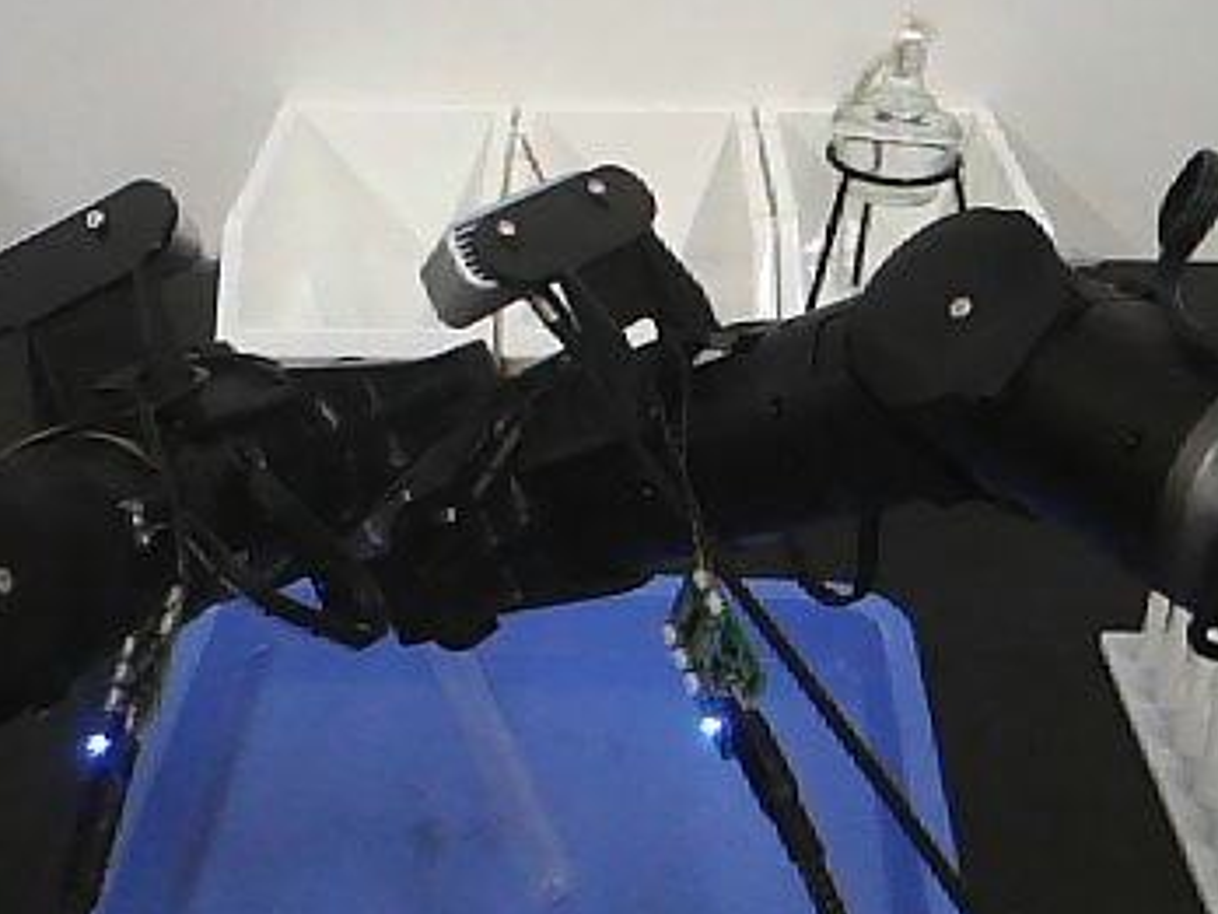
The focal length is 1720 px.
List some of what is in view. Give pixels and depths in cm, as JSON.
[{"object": "glass flask", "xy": [901, 131], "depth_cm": 101.4}]
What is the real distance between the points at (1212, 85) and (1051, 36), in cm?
11.9
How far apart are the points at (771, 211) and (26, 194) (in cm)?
52.2
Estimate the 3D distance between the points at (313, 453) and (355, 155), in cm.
66.0
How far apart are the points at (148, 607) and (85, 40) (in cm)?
77.7
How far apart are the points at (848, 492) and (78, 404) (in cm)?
21.5
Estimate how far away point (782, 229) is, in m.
0.974
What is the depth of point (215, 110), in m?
1.139
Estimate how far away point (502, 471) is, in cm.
50.8
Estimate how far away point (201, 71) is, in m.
1.130
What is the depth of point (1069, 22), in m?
1.109
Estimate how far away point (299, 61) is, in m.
1.128
